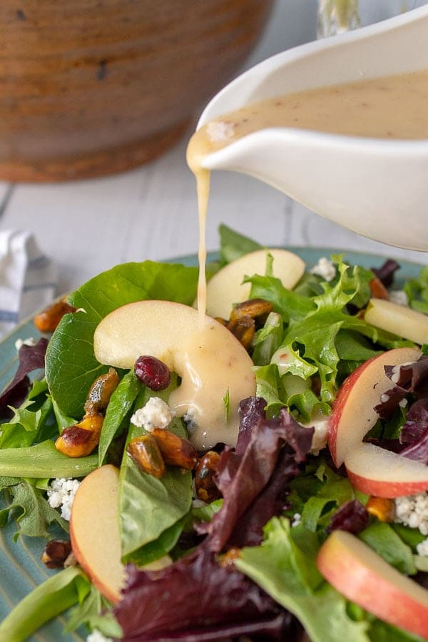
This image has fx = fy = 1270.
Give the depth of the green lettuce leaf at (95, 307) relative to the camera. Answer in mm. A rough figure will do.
About 474 millimeters.

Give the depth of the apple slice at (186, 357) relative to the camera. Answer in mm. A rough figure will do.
About 452 millimeters.

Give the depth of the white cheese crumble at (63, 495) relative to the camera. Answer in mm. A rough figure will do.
About 430 millimeters.

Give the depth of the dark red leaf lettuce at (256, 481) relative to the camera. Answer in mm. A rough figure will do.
About 406 millimeters.

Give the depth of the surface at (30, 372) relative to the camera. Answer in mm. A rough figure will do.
About 481 millimeters.

